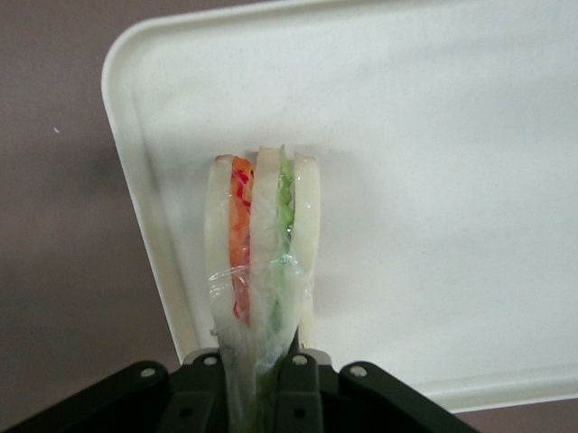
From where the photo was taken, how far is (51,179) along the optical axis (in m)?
0.198

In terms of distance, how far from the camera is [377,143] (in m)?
0.194

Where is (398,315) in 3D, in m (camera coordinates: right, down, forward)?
(0.071, 0.062, 0.230)

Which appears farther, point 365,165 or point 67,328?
point 67,328

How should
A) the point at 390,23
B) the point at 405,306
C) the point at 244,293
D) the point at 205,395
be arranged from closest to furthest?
the point at 205,395 → the point at 244,293 → the point at 390,23 → the point at 405,306

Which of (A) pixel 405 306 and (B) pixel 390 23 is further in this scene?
(A) pixel 405 306

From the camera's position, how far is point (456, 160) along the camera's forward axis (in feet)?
0.649

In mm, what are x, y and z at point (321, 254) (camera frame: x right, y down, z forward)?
(18, 21, 215)

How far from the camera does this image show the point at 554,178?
7.99 inches

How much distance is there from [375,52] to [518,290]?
175mm

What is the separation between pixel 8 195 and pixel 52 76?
7.5 centimetres

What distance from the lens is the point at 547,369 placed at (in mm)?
249

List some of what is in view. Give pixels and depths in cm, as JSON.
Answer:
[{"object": "tray", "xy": [433, 179], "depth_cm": 20.1}, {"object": "sandwich", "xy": [261, 262], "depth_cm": 13.0}]

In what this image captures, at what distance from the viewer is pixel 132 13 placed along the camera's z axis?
17.3 centimetres

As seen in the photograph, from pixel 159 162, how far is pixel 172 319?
0.327ft

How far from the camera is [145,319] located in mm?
230

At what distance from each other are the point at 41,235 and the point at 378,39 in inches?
8.75

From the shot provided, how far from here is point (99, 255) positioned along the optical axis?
21.4 centimetres
